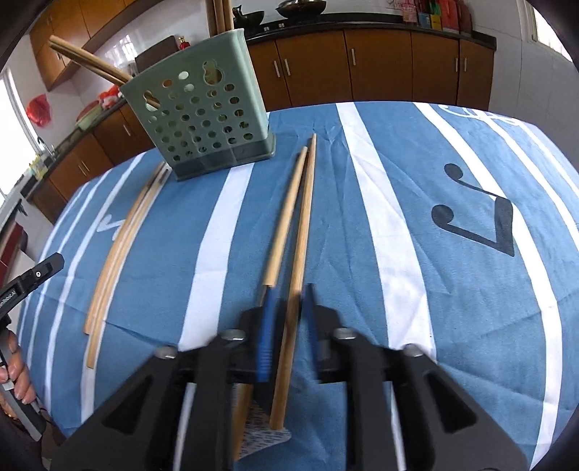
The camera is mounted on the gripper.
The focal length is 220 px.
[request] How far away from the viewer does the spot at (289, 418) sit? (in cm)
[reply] About 9.1 centimetres from the camera.
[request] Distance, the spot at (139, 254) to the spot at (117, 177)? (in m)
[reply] 0.282 metres or so.
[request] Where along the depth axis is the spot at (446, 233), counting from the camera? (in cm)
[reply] Around 13.6 centimetres.
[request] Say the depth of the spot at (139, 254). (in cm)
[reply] That's 19.1 centimetres.
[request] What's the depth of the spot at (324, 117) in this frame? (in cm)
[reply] The spot at (324, 117) sits about 27.5 centimetres away.
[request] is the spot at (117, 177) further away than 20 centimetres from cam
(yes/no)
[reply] Yes
